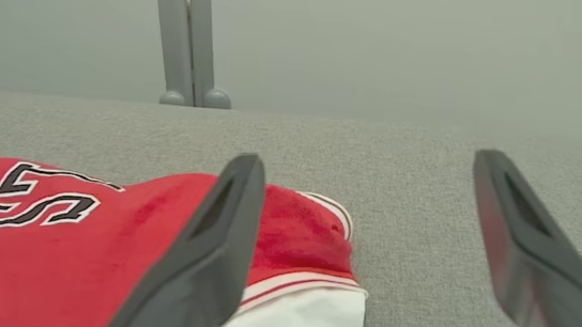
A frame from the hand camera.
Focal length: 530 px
**Question:** Guess how far the point at (229, 201) is from the lens. (Unit: centimeters)
**Answer:** 9.5

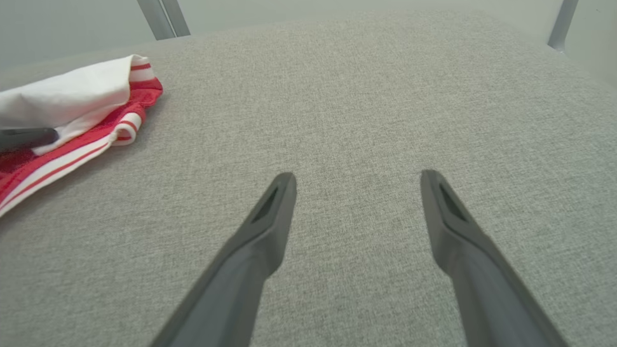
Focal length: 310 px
**Question:** Guess how far the point at (267, 85) is from the lens. (Unit: centimeters)
**Answer:** 27.2

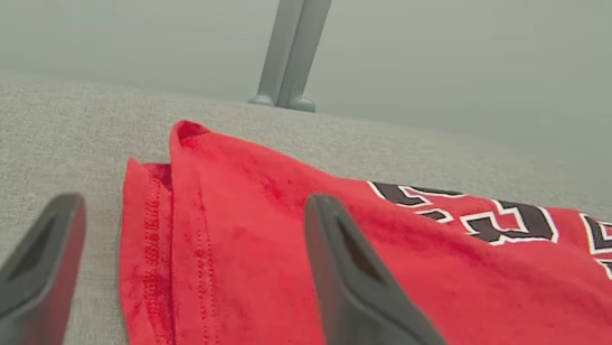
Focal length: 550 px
**Question:** Guess how far the point at (467, 253) is from the lens. (Unit: centimeters)
**Answer:** 28.2

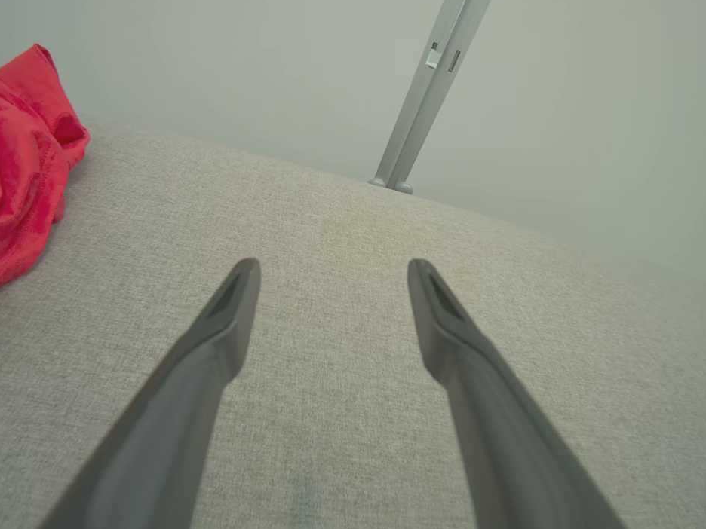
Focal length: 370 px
**Question:** Guess how far the point at (263, 139) is from the lens. (Unit: centimeters)
**Answer:** 68.9

